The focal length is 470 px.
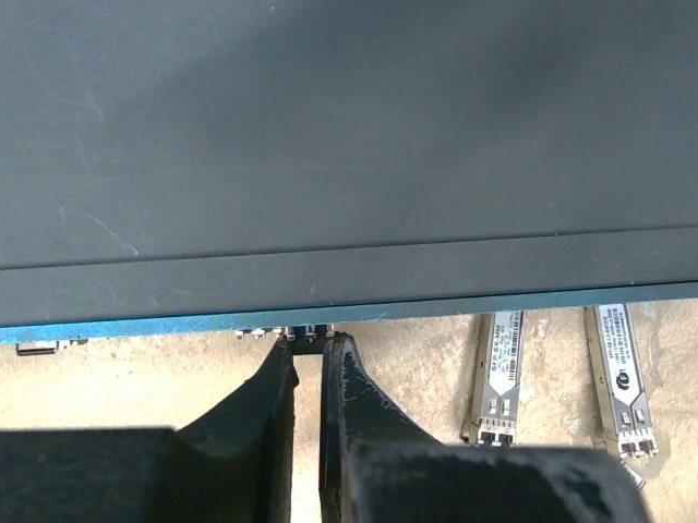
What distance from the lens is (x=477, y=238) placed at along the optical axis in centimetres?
12.9

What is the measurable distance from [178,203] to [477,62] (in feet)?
0.29

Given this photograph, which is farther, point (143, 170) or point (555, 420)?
point (555, 420)

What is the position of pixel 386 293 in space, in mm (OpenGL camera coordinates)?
(10, -9, -128)

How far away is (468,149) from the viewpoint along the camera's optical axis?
126mm

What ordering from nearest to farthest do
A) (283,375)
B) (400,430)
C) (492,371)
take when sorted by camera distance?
(400,430) → (283,375) → (492,371)

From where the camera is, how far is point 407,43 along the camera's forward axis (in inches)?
4.88

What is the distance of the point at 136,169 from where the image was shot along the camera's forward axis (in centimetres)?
12.3

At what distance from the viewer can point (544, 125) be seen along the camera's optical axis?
127 millimetres

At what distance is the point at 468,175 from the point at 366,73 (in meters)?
0.04

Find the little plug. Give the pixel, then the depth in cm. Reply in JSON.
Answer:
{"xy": [309, 342], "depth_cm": 15.0}

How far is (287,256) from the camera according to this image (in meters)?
0.13

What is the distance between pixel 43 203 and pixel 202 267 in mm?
45

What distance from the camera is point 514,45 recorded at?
125 millimetres

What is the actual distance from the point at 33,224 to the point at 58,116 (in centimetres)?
3.0

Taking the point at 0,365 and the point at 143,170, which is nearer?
the point at 143,170

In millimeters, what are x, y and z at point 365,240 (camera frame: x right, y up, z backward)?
(5, 6, -127)

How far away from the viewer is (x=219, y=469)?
4.2 centimetres
